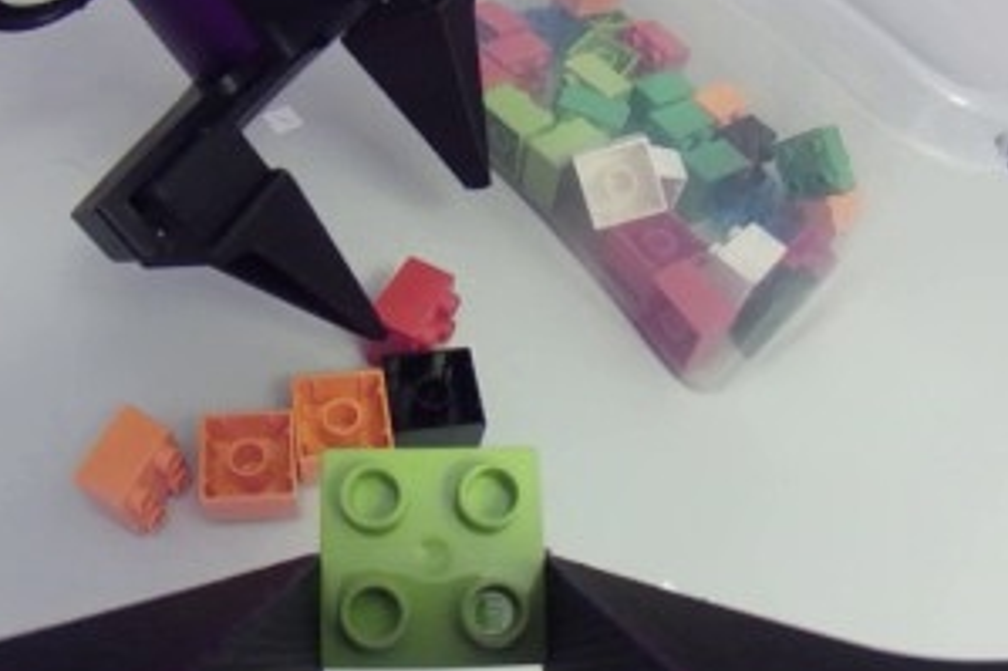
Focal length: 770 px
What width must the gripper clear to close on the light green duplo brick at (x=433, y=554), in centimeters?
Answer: 2.9 centimetres or so.
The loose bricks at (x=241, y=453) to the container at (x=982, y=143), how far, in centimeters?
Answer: Looks like 23.3 centimetres.
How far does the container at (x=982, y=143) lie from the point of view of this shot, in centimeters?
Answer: Close to 13.9 centimetres.
